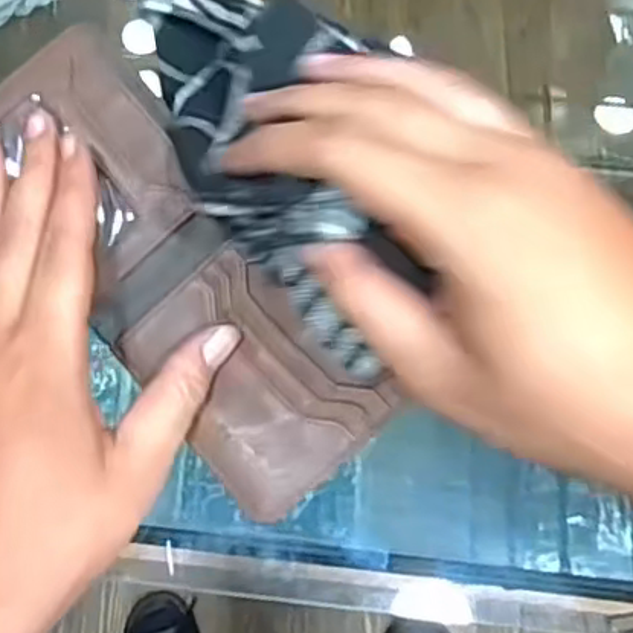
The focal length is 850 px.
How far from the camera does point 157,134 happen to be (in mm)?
362

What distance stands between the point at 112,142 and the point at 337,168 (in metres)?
0.133

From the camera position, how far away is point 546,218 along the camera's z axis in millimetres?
261

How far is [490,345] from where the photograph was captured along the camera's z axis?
268 millimetres

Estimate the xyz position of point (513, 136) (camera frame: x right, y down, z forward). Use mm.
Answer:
(59, -56, 277)

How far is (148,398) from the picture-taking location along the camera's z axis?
0.336 metres

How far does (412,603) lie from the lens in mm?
1575

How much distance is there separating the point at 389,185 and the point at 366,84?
0.051 metres

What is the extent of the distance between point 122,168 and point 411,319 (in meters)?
0.151

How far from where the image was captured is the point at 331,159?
272 mm

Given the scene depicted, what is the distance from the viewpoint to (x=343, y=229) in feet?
0.965

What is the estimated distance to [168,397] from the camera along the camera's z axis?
0.335 m

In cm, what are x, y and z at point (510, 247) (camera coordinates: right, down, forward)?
(5.4, -2.1, 26.1)

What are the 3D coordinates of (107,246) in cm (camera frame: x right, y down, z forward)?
(-9.0, -3.1, 35.8)

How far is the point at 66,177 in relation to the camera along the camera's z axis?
33.0cm
